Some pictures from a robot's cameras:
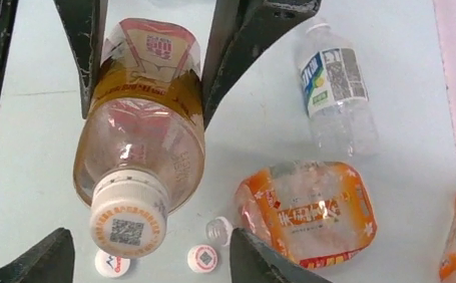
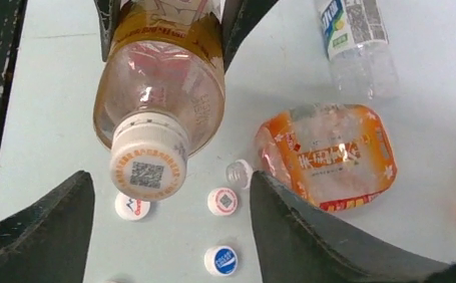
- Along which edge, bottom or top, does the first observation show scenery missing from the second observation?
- top
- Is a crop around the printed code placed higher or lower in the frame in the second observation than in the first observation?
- higher
